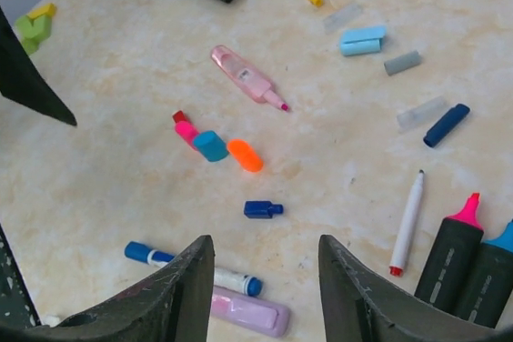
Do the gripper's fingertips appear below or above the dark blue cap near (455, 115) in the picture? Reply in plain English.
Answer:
In the picture, the gripper's fingertips are below the dark blue cap near (455, 115).
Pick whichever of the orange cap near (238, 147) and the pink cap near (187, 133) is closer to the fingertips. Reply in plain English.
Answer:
Relative to the fingertips, the closer of the orange cap near (238, 147) and the pink cap near (187, 133) is the orange cap.
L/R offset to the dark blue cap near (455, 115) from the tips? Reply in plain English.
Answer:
Seen from the wrist camera, the dark blue cap near (455, 115) is offset from the fingertips by 5.8 inches to the right.
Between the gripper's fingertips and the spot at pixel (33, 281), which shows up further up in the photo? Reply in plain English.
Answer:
The gripper's fingertips are further up in the photo.
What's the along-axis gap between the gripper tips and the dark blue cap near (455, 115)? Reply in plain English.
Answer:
Only counting the approach direction, the dark blue cap near (455, 115) is forward of the fingertip plane by 6.6 inches.
